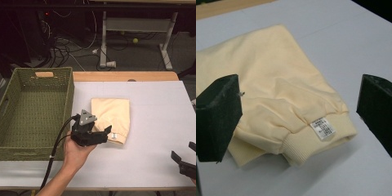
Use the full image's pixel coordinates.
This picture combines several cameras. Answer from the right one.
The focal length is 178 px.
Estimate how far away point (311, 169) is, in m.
0.19
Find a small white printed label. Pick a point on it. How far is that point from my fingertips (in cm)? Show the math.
Where the fingertips would meet: pixel (298, 90), depth ≈ 10.8 cm
Small white printed label: pixel (323, 127), depth ≈ 18.2 cm
Ahead = object depth - fingertip depth = 18.2 - 10.8 = 7.4 cm
Right of the fingertips ≈ 2.9 cm
Down from the fingertips ≈ 3.5 cm
Distance = sqrt(ahead^2 + right^2 + down^2) = sqrt(7.4^2 + 2.9^2 + 3.5^2) = 8.7 cm
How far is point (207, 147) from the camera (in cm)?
7.5
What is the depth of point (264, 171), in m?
0.18
